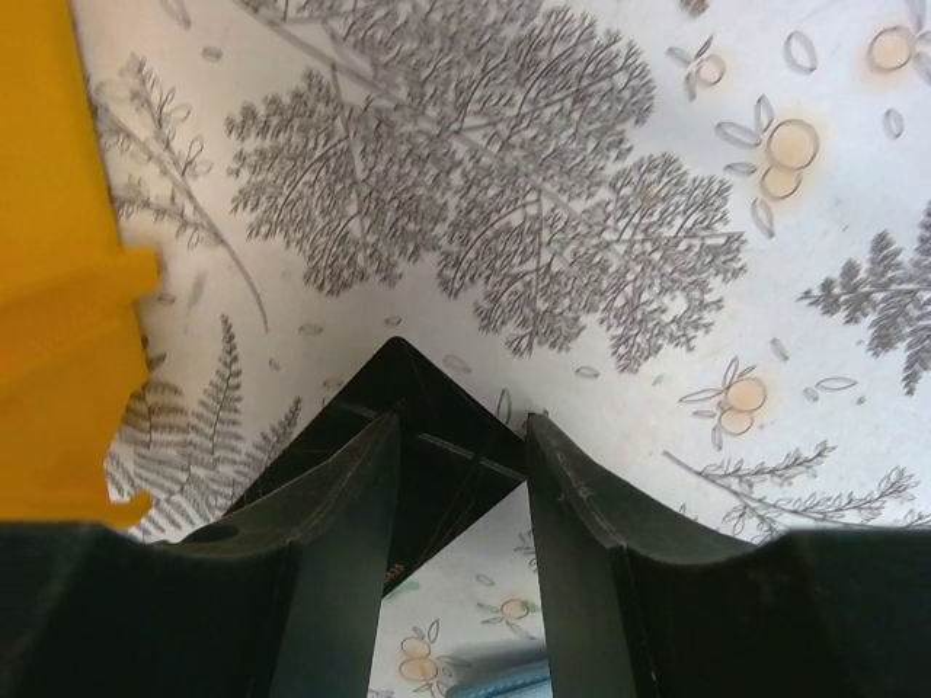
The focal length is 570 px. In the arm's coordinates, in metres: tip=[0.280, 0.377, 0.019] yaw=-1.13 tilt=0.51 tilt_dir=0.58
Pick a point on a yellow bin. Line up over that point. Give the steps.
Yellow bin: at (73, 359)
Where the gripper would land: (461, 424)
Offset right in the image ≈ -0.077 m
Offset up in the image ≈ 0.029 m
Image right, in the arm's axes = (cos(yaw), sin(yaw)) = (cos(-1.13), sin(-1.13)) = (0.427, -0.904)
Image up, in the arm's axes = (-sin(yaw), cos(yaw)) = (0.904, 0.427)
Move = offset right × image right + offset up × image up = -0.077 × (0.427, -0.904) + 0.029 × (0.904, 0.427) = (-0.007, 0.082) m
Target = tip + move = (0.280, 0.377) + (-0.007, 0.082) = (0.273, 0.459) m
Length of the move = √((-0.007)² + 0.082²) = 0.082 m
Lined up before moving (within 0.02 m)? 0.082 ≥ 0.02, so no
